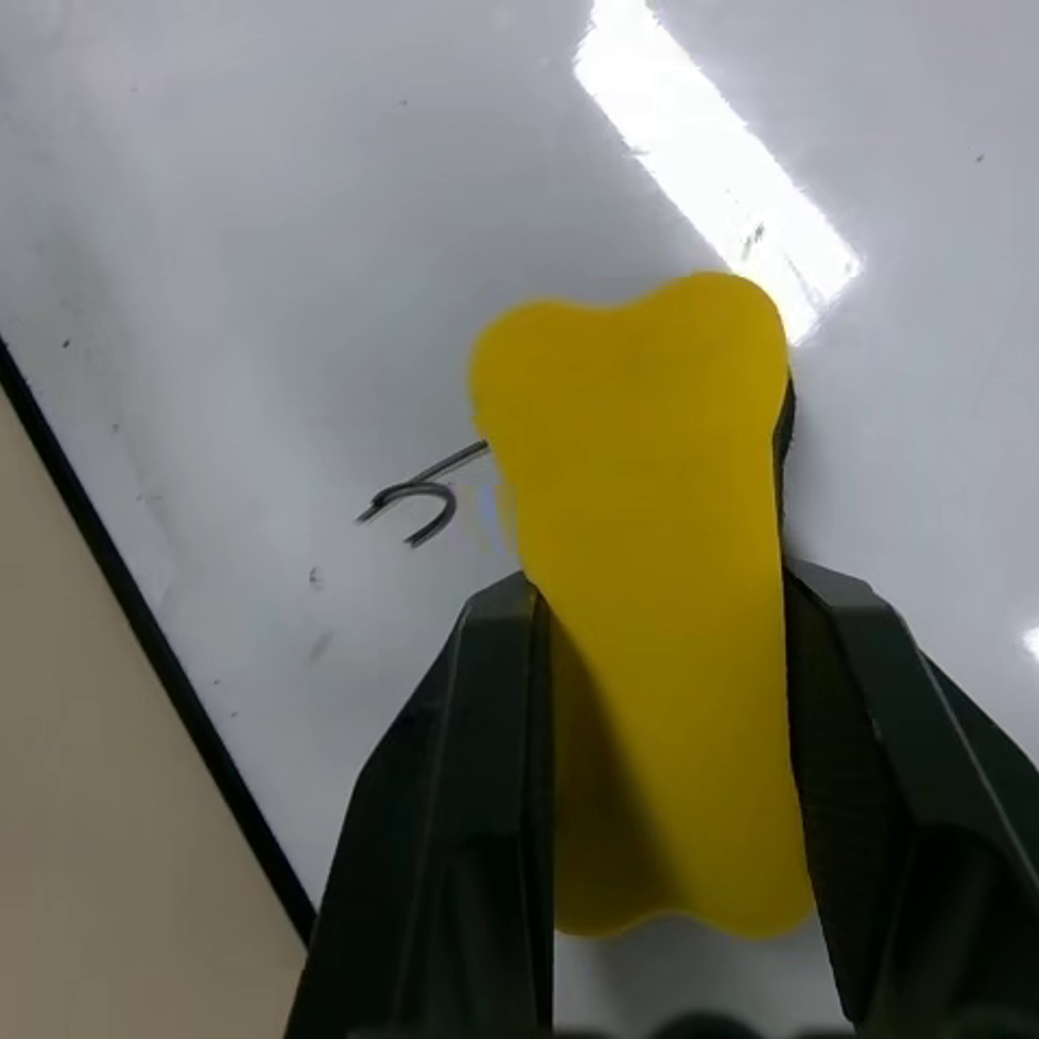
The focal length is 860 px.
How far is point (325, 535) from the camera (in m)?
0.126
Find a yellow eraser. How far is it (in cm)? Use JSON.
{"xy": [641, 583], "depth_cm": 8.6}
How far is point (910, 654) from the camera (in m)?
0.074
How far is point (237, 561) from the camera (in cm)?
13.1
